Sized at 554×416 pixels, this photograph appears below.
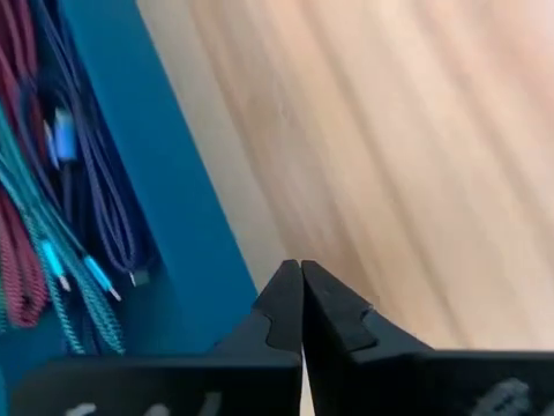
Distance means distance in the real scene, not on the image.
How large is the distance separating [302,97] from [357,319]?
0.378 feet

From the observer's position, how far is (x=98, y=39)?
165 millimetres

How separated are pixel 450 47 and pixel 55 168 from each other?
0.181m

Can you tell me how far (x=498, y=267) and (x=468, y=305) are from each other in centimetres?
1.8

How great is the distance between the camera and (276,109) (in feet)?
0.545

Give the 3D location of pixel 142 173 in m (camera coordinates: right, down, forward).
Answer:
(-0.058, -0.015, 0.160)

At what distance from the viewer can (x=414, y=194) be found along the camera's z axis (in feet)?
0.494

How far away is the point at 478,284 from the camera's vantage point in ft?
0.474

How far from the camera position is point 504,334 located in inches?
5.60

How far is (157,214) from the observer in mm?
159

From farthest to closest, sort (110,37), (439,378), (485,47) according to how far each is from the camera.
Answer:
1. (110,37)
2. (485,47)
3. (439,378)

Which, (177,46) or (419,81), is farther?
(177,46)

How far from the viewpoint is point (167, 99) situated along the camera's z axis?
0.557 ft

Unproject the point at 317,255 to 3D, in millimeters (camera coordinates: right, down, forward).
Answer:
(17, 21, 161)

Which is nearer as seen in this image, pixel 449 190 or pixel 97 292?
pixel 449 190

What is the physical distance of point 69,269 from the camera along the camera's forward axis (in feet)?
0.553

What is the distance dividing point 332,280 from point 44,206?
5.82 inches

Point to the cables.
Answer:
[27,208]
